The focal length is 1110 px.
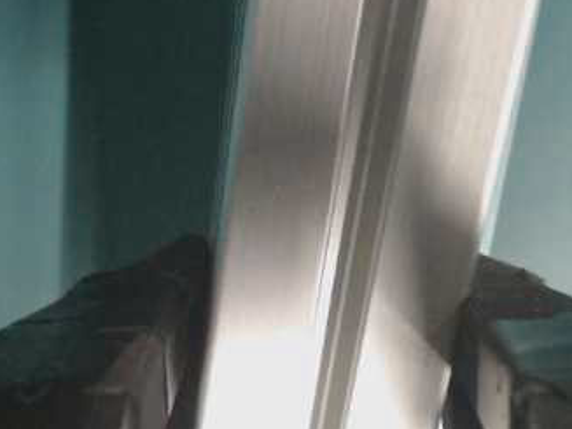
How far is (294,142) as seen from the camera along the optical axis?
12.1 cm

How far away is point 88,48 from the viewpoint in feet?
0.587

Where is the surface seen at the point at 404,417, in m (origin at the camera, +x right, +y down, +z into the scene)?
(0.014, 0.024, 0.131)

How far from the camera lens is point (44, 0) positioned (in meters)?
0.176

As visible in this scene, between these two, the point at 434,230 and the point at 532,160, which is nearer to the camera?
the point at 434,230

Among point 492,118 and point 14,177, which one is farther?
point 14,177

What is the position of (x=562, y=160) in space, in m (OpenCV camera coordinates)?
(0.047, -0.009, 0.187)

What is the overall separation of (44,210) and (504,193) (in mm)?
78

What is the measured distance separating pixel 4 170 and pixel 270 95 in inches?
3.19

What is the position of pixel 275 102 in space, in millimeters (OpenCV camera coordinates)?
(-1, -12, 120)

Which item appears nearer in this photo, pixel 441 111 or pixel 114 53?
pixel 441 111

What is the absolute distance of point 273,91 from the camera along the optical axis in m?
0.119

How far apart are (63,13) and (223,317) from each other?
7.2cm

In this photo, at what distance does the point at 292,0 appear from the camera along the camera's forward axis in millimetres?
117

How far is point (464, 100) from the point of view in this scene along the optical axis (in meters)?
0.120

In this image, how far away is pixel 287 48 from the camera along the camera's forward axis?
118 mm

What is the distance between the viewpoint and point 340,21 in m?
0.118

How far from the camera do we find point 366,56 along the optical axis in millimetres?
122

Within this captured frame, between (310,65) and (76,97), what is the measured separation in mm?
73

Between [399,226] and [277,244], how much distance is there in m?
0.014
